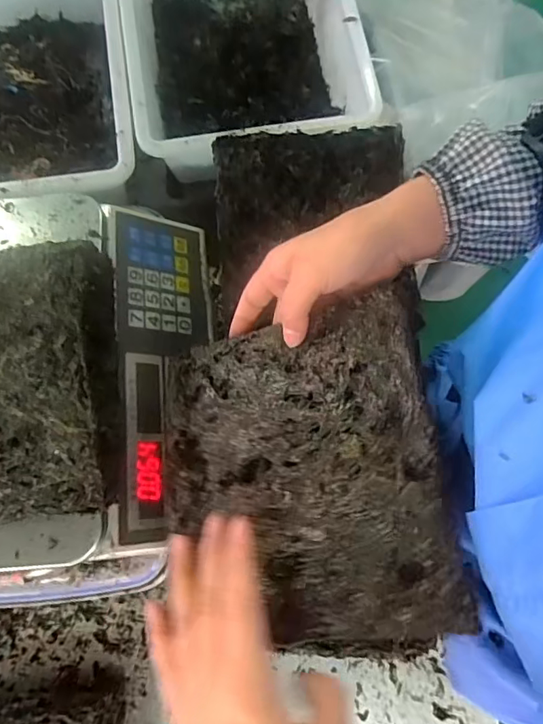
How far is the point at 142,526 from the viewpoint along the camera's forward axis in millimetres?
431

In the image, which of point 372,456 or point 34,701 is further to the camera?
point 34,701

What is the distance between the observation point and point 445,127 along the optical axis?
3.201 ft

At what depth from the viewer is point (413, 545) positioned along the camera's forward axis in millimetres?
288

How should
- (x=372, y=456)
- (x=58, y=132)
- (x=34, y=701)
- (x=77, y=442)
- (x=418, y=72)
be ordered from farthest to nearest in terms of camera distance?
(x=418, y=72), (x=58, y=132), (x=34, y=701), (x=77, y=442), (x=372, y=456)

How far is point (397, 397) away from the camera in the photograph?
30.9cm

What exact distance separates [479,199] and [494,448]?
14.9cm

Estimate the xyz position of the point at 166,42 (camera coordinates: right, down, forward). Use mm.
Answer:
(-145, -439, 697)

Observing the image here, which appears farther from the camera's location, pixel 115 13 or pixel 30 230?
pixel 115 13

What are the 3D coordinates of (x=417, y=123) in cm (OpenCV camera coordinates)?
(27.5, -45.4, 97.9)

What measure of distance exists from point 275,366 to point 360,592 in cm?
14.8

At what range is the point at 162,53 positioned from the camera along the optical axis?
69.0 centimetres

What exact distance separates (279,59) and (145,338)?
1.471 feet

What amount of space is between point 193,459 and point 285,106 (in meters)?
0.528

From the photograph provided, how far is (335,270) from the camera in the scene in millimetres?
319

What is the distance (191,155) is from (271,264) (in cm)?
31.4

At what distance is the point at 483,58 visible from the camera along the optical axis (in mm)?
1220

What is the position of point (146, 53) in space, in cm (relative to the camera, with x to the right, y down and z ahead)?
(-16.0, -39.5, 65.1)

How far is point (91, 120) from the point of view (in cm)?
60.6

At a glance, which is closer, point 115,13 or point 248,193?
point 248,193

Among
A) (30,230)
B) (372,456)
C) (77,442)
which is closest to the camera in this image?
(372,456)

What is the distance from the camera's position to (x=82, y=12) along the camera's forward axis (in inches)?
27.85

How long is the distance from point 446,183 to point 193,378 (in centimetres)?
21.2
